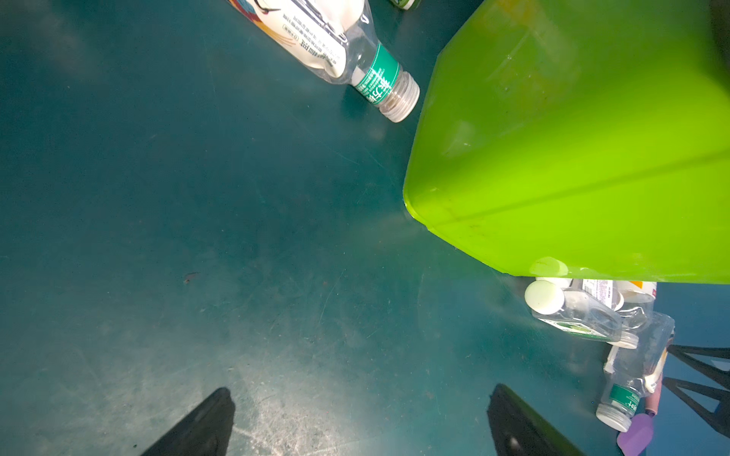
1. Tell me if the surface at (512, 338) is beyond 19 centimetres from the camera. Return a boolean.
true
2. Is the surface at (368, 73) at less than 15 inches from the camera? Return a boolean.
true
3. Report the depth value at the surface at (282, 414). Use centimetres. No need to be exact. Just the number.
21
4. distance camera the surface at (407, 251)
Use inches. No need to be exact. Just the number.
11
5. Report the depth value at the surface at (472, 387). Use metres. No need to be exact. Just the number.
0.31
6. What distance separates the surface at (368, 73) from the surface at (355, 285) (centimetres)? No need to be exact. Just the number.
18
